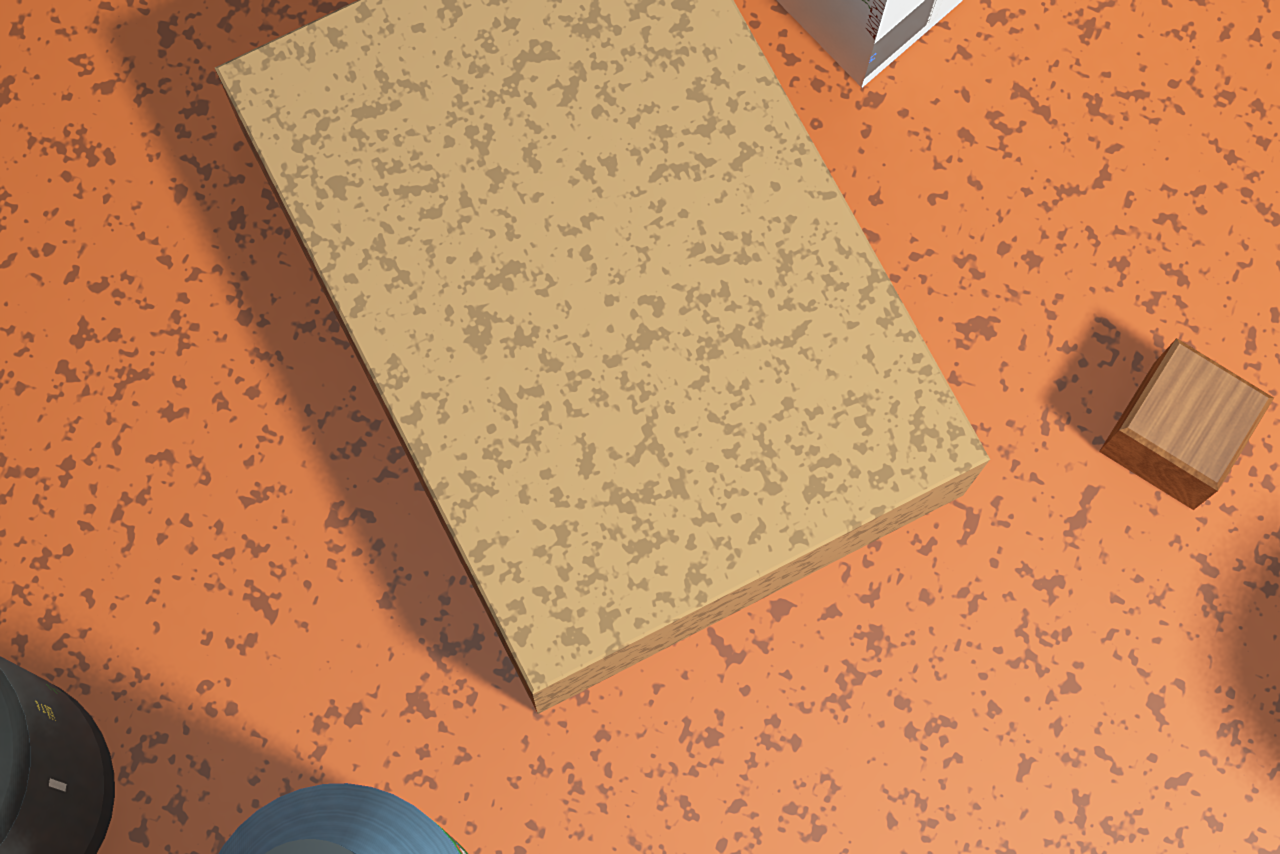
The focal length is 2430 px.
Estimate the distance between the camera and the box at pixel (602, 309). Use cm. around 62.5 cm
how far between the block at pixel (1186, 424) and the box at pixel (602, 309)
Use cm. around 15.8 cm
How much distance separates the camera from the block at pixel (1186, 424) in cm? around 64.1 cm
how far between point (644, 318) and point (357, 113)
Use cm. around 9.3 cm
